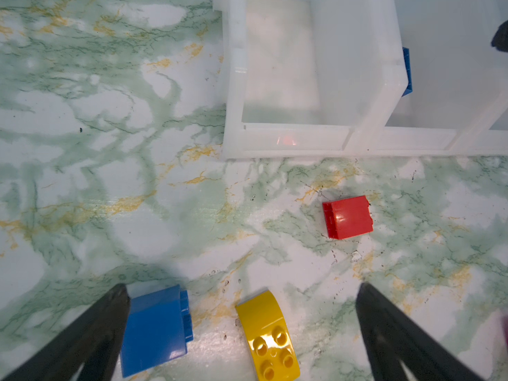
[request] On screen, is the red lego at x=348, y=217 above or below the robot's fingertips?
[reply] above
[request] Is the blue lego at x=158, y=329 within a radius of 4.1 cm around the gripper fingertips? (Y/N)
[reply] N
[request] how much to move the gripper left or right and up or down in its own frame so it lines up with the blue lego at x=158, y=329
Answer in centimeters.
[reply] left 5.2 cm and down 6.9 cm
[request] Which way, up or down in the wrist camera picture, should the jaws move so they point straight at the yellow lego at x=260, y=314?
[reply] down
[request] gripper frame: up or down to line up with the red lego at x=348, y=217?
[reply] down
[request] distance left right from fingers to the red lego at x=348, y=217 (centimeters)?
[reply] right 10.1 cm
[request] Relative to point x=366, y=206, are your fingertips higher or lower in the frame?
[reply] lower
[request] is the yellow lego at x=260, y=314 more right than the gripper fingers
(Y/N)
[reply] Y
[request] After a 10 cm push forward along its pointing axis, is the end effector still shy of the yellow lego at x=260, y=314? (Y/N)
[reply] N
